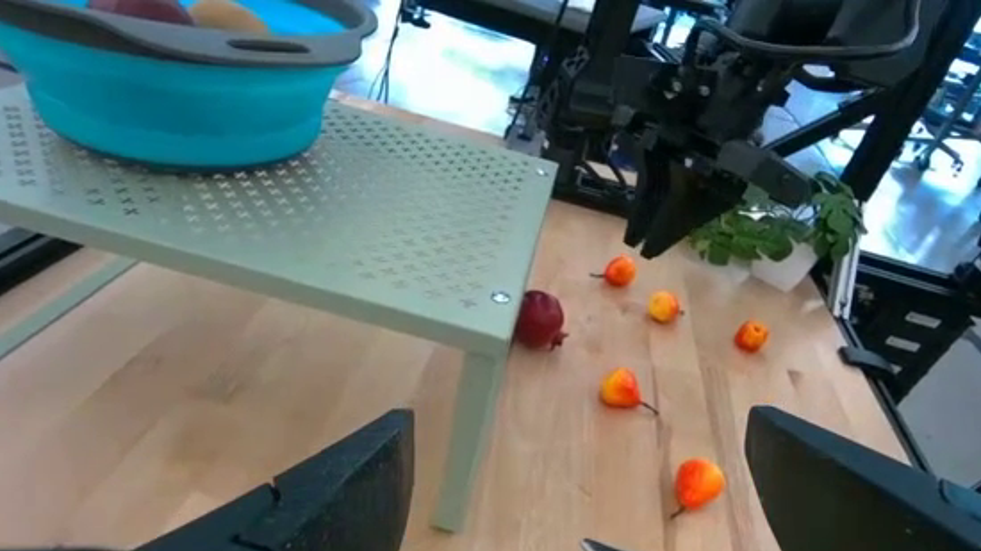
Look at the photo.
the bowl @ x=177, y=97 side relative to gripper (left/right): left
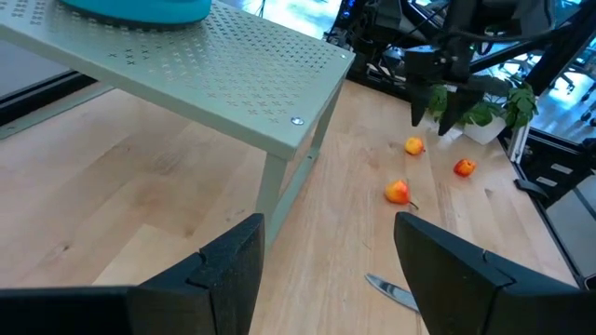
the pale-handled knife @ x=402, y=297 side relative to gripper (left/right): right
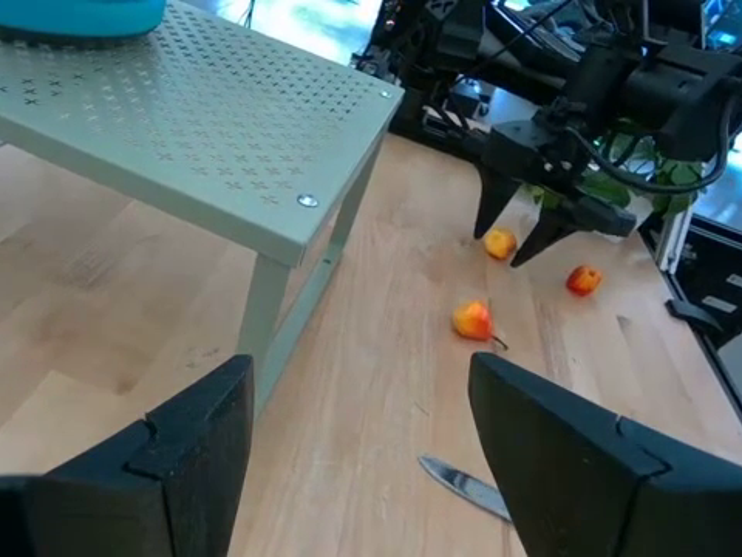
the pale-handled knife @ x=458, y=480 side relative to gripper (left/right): right
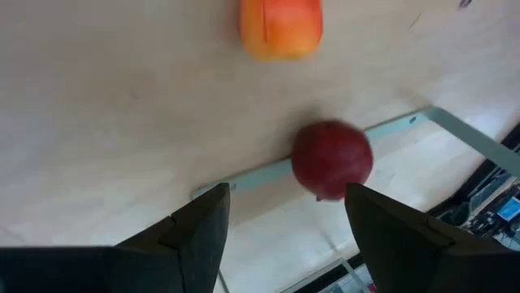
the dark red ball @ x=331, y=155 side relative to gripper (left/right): right
